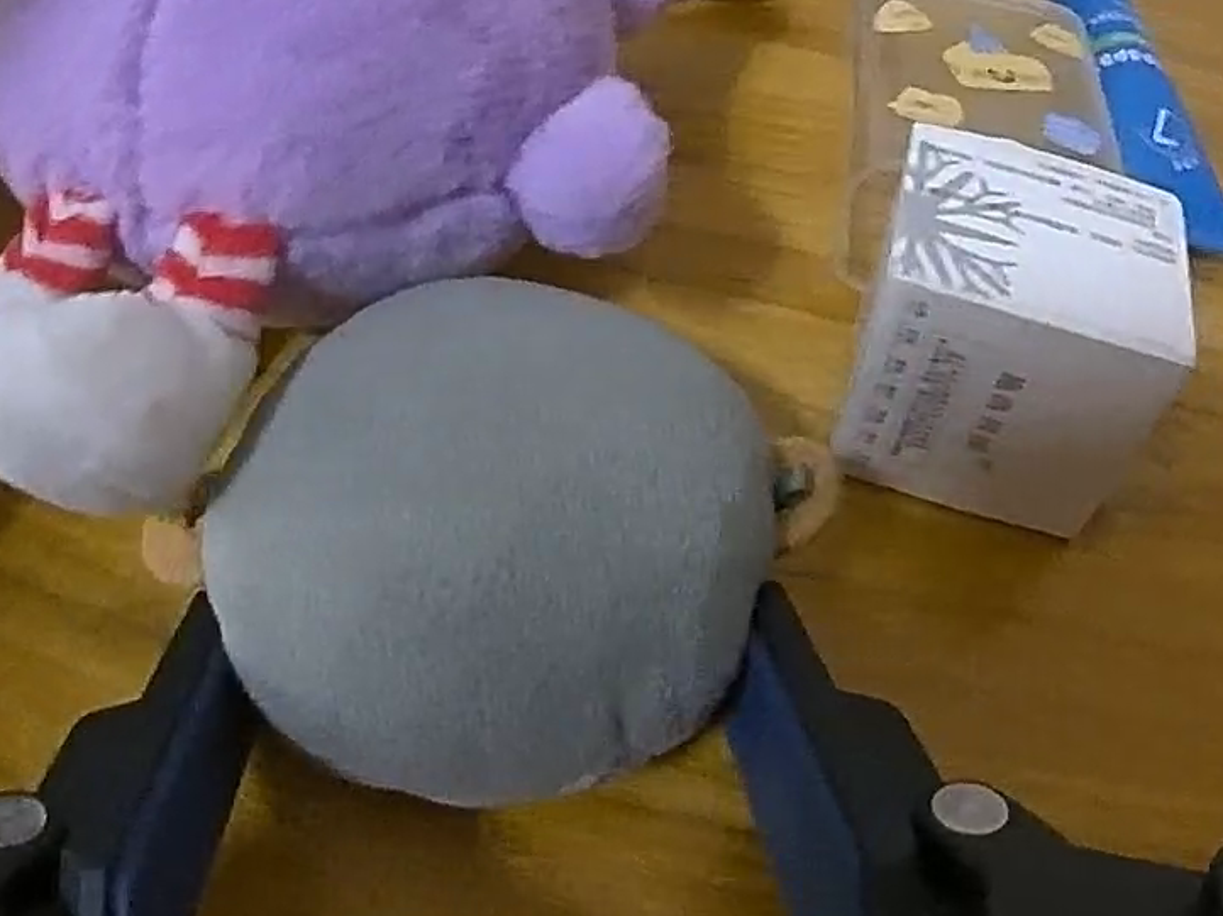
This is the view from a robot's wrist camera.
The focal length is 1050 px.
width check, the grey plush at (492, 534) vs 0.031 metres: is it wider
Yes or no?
Yes.
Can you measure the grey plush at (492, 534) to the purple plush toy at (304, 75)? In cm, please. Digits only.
5.7
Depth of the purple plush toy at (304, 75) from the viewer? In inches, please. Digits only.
4.7
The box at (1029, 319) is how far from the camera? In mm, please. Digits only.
106
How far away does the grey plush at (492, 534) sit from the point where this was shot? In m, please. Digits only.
0.099
